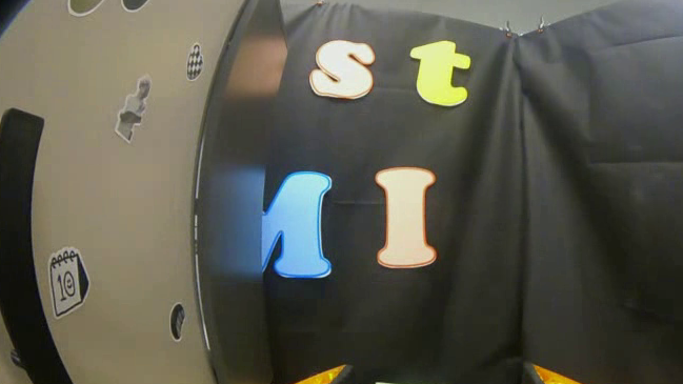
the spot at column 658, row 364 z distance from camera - 14 inches.
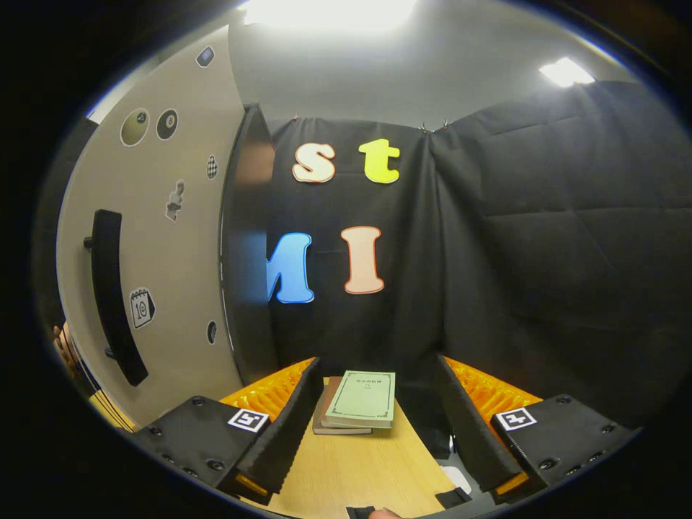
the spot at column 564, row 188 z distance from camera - 15 inches.
